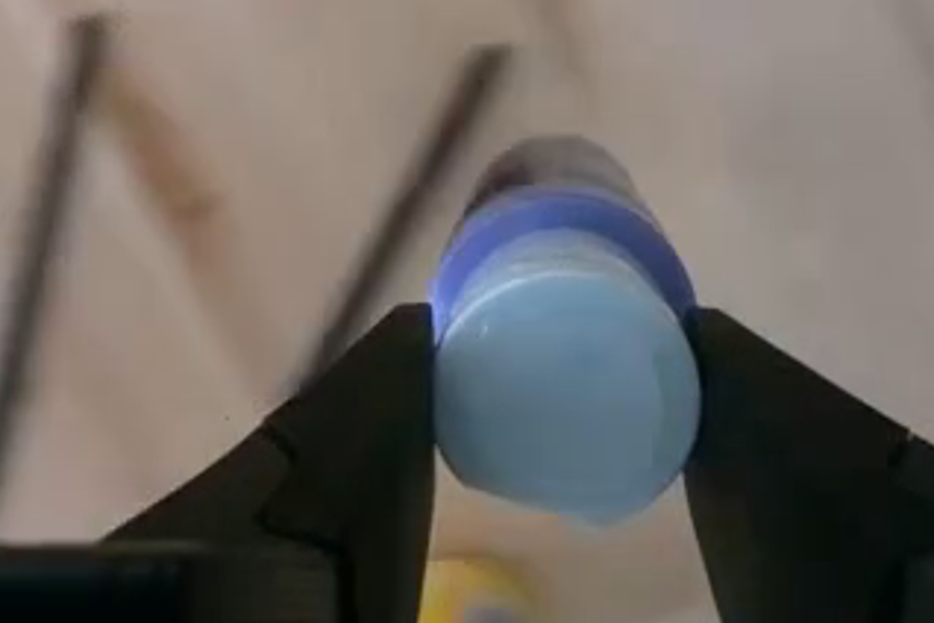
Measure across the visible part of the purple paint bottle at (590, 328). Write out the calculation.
Physical size: about 2.5 cm
Edge pixels: (434, 334), (686, 325)
Size in pixels = sqrt((686 - 434)^2 + (334 - 325)^2) = 252 px
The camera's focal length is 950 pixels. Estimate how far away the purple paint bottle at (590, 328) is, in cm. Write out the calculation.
Distance = focal length * physical size / size in pixels = 950 * 2.5 / 252 = 9.4 cm
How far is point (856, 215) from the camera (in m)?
0.226
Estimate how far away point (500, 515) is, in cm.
24.6
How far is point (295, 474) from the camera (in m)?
0.068
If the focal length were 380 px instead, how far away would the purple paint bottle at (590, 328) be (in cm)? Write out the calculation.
Distance = focal length * physical size / size in pixels = 380 * 2.5 / 252 = 3.8 cm
